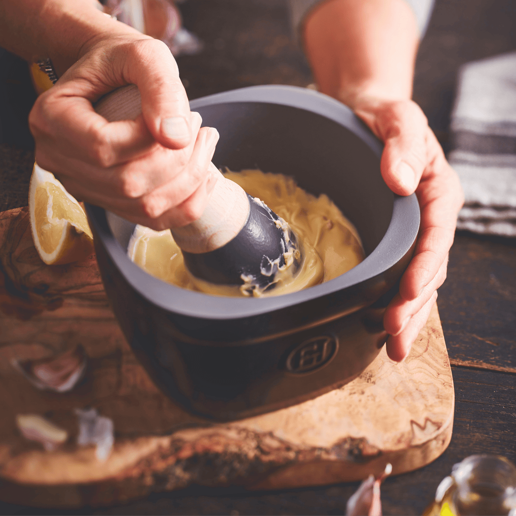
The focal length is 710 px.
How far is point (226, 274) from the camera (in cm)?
38.4
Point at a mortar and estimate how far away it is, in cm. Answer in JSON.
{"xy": [279, 326], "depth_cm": 32.6}
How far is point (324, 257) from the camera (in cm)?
42.5
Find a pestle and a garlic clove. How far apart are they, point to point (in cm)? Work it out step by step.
Pestle: pixel (221, 224), depth: about 37.1 cm
Garlic clove: pixel (41, 430), depth: about 35.3 cm
Offset in the image plane: about 13.7 cm
Depth offset = 37.1 - 35.3 = 1.8 cm
Total distance = sqrt(offset in the image plane^2 + depth offset^2) = sqrt(13.7^2 + 1.8^2) = 13.8 cm
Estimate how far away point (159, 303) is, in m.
0.32
